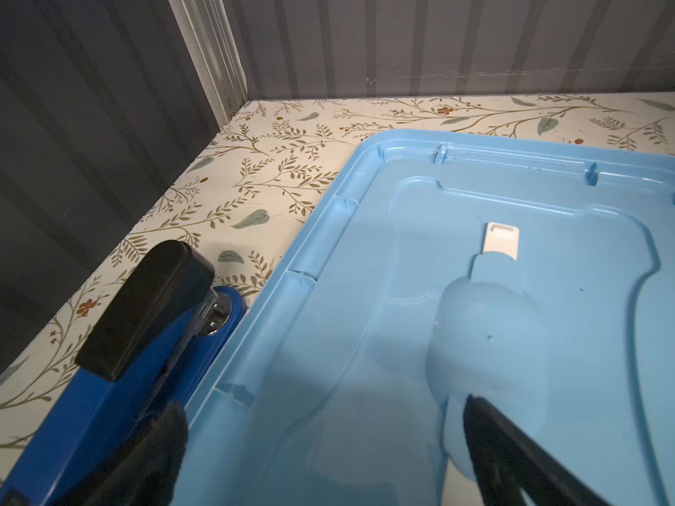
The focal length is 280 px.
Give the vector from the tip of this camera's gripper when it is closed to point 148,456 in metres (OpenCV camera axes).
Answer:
(-0.045, -0.001, -0.022)

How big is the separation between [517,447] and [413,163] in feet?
0.715

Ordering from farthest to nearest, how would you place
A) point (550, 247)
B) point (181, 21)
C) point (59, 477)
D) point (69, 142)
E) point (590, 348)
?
point (181, 21) → point (69, 142) → point (550, 247) → point (590, 348) → point (59, 477)

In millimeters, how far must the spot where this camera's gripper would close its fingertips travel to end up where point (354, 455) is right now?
47

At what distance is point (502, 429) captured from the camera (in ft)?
0.261

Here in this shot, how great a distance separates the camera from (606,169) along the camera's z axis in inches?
8.47

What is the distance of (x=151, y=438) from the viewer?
74 mm

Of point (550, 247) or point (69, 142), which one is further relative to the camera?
point (69, 142)

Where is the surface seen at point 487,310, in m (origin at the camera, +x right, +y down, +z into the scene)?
(0.083, 0.030, 0.162)

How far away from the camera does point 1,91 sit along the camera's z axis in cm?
19.7

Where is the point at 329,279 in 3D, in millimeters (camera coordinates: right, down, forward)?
(-6, 16, 185)

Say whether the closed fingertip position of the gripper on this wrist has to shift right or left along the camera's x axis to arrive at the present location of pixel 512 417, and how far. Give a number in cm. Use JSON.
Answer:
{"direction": "right", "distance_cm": 8.2}

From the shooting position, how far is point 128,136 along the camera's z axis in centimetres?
29.4

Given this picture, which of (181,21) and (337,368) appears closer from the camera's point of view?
(337,368)

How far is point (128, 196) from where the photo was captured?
0.988ft

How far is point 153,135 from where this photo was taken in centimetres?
32.4

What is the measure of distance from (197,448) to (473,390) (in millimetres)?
133

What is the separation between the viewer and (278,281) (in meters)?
0.180

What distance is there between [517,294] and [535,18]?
1.000 feet

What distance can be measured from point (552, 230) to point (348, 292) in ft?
0.457

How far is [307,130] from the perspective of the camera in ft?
1.049

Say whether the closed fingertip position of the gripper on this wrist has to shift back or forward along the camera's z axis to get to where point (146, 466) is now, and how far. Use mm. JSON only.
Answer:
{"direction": "back", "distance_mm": 22}

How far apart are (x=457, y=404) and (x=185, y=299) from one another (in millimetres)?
138

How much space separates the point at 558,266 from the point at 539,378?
0.070m

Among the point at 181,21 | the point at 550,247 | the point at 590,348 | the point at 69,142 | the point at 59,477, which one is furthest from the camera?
the point at 181,21

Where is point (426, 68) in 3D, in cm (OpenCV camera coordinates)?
(11.0, -21.4, 35.9)

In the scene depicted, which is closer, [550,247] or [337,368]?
[337,368]
